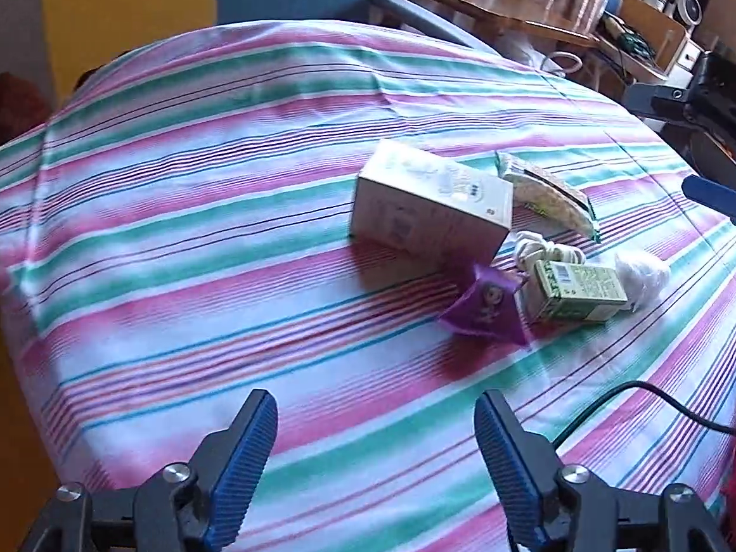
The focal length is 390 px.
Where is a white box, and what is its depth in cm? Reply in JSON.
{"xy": [435, 208], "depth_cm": 22.7}
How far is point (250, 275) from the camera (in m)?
0.229
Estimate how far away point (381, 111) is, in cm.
36.1
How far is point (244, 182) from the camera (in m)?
0.274
